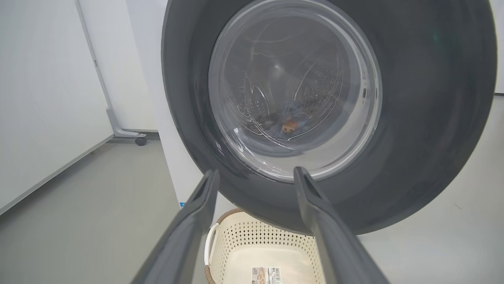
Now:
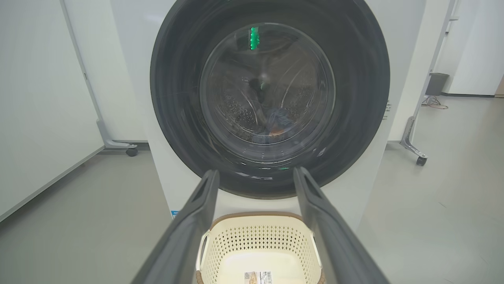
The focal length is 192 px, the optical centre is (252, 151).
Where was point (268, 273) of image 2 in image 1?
[277, 269]
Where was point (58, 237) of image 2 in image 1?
[68, 225]
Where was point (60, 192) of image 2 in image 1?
[71, 179]
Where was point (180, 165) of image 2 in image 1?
[188, 157]
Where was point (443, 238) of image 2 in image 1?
[461, 240]
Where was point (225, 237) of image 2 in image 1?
[233, 231]
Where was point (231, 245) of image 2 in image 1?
[239, 240]
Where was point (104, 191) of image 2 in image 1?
[114, 180]
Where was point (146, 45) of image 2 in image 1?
[153, 28]
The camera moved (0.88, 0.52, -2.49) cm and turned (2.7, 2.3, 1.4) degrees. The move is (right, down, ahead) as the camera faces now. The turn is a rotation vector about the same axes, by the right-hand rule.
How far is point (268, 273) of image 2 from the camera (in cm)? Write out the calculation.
In image 1: (277, 269)
Lens distortion: small
Corrected for the turn = (277, 269) rotated by (-2.7, -2.3, -1.4) degrees = (273, 281)
Disparity in y = 281 - 273 = 8 px, too small to triangulate
Depth by eye: about 53.7 cm
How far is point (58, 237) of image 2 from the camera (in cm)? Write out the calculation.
In image 1: (68, 225)
Lens distortion: too large to triangulate
Depth by eye: about 61.9 cm
